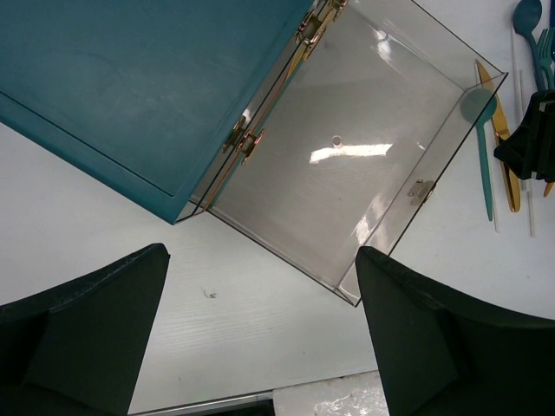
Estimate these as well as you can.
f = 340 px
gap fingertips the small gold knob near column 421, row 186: 0.320 m
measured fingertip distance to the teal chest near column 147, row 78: 0.124 m
